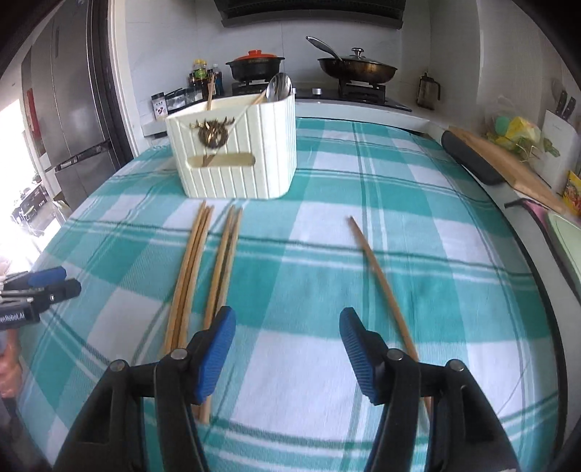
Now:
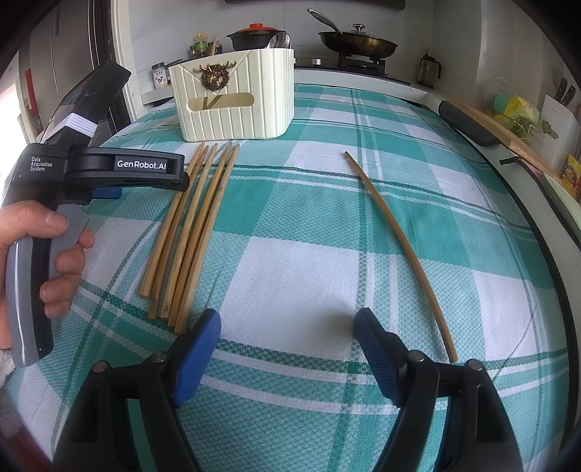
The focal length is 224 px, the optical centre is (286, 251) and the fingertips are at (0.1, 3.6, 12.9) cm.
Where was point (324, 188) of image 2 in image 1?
[329, 268]
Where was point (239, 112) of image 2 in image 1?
[240, 172]
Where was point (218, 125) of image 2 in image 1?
[219, 184]
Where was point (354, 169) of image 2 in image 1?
[358, 240]
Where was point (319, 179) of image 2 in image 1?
[324, 257]
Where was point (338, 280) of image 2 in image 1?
[340, 374]
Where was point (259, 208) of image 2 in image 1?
[266, 295]
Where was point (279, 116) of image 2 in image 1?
[282, 176]
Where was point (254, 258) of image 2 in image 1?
[264, 352]
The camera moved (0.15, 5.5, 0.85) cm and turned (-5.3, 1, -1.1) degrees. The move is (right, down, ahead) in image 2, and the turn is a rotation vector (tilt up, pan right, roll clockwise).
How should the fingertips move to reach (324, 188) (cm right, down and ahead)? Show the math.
Match in image 1: (329, 268)
Lens distortion: small
Corrected for the turn = (329, 268) rotated by (5.3, -1, 1.1) degrees = (325, 248)
Parallax in y = 248 - 188 = 60 px
Pixels from centre = 248 - 251 = -3 px
Depth = (focal length * move down - pixels from centre * move ahead) / parallax = (224 * 5.5 - (-3) * 0.85) / 60 = (1232 - (-2.55)) / 60 = 1234.55 / 60 = 20.6 cm
Right of the camera ≈ 3.7 cm
Down from the camera ≈ -6.0 cm
Offset = (right, down, depth) - fingertips = (3.7, -6.0, 20.6) - (0.1, 3.6, 12.9) = (3.6, -9.6, 7.7) cm
Is that point where the fingertips would close? no
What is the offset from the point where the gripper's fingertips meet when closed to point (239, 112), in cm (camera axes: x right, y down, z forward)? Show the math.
Match in image 1: (240, 172)
Lens distortion: too large to triangulate
Depth by eye ≈ 23.9 cm
Right of the camera ≈ -5.9 cm
Down from the camera ≈ -17.6 cm
Offset = (right, down, depth) - fingertips = (-5.9, -17.6, 23.9) - (0.1, 3.6, 12.9) = (-6.0, -21.2, 11.0) cm
Is that point where the fingertips would close? no
